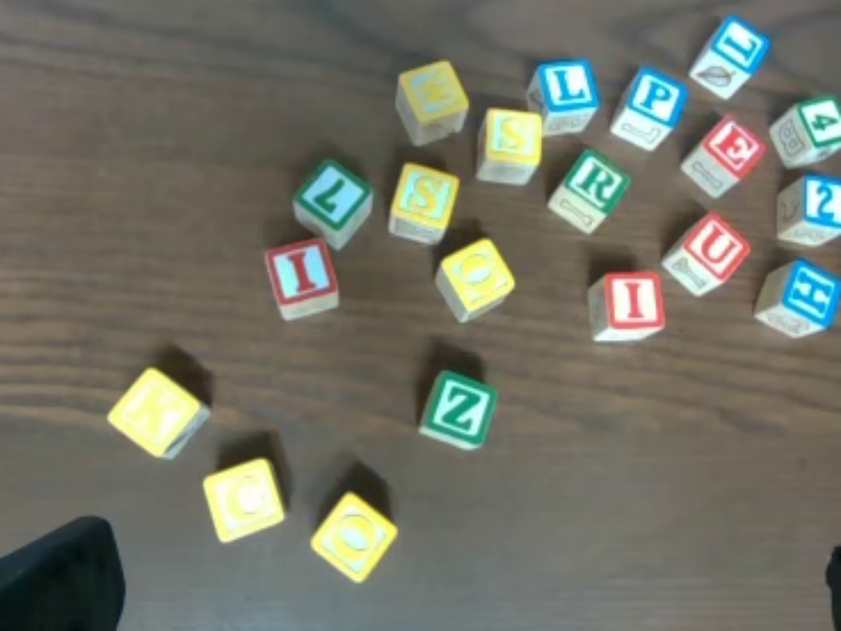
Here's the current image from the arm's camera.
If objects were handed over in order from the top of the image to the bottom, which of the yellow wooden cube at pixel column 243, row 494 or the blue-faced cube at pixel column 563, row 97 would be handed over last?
the yellow wooden cube
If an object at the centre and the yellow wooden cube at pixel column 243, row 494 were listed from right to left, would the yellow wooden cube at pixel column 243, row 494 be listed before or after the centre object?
after
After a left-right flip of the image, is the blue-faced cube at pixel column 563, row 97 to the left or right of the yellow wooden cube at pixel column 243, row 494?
left
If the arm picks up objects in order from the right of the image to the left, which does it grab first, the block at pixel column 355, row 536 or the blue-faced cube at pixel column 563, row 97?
the blue-faced cube
